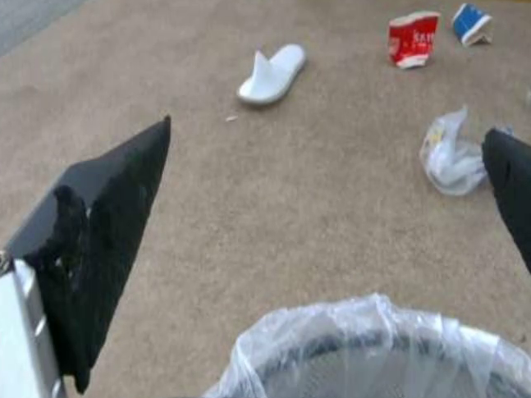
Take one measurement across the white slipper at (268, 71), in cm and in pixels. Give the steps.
Actual size ≈ 9.5 cm
Opposite edges: (253, 64), (291, 83)
Apparent size = √((291 − 253)² + (83 − 64)²) = 42 px
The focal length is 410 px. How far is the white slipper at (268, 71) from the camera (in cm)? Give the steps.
Distance = focal length × actual size / apparent size = 410 × 9.5 / 42 = 92.7 cm
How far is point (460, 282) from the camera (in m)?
0.59
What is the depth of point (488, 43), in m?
1.19
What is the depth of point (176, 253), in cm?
62.6
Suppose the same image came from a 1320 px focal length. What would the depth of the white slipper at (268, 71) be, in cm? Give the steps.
Distance = focal length × actual size / apparent size = 1320 × 9.5 / 42 = 298.6 cm
